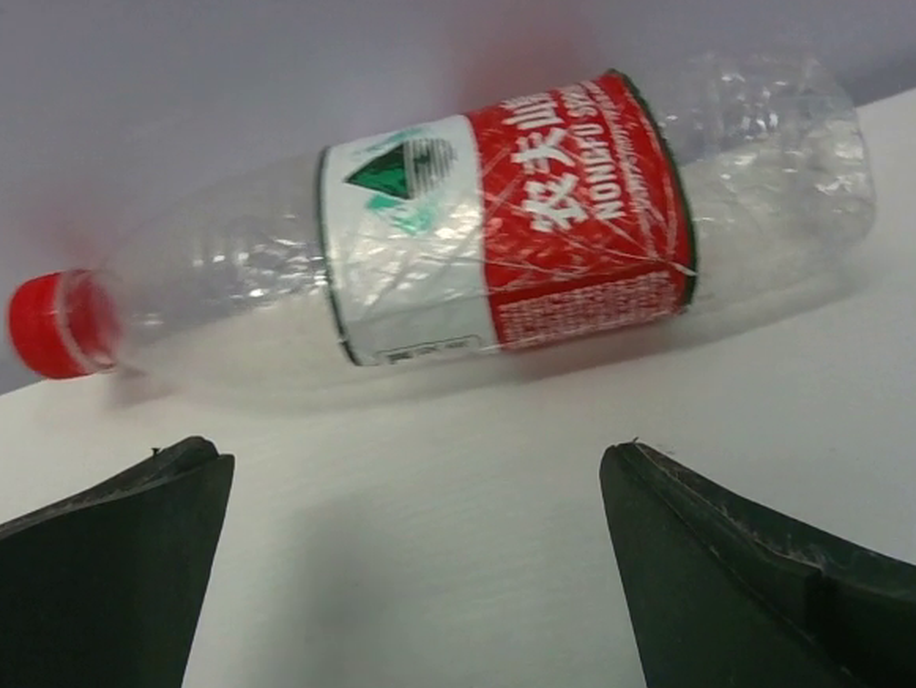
Measure longest side of the bottle.
=> Around 22.1 centimeters.
How far does the bottle lie from the point of view of this shot?
=> Around 15.2 centimeters.
Width of the bottle please.
=> Around 5.8 centimeters.
